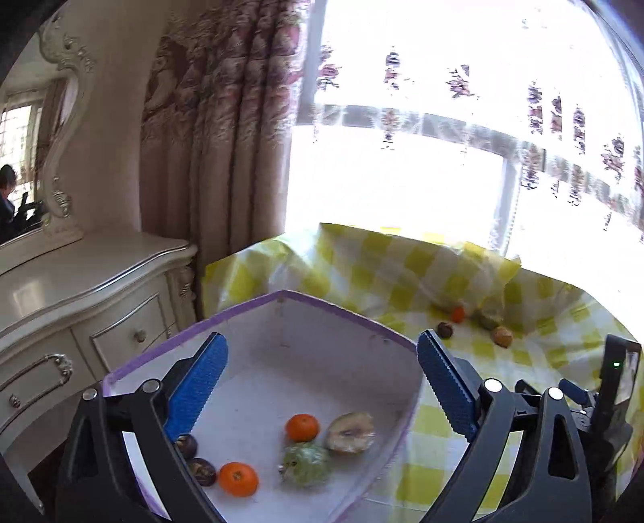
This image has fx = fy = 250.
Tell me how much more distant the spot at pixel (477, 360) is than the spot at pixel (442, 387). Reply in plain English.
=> The extra depth of the spot at pixel (477, 360) over the spot at pixel (442, 387) is 341 millimetres.
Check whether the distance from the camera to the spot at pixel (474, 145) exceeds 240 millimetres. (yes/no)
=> yes
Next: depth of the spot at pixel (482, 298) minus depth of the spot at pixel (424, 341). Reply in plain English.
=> The spot at pixel (482, 298) is farther from the camera than the spot at pixel (424, 341) by 422 millimetres.
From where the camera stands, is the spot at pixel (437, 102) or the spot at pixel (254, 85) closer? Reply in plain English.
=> For the spot at pixel (437, 102) versus the spot at pixel (254, 85), closer to the camera is the spot at pixel (254, 85).
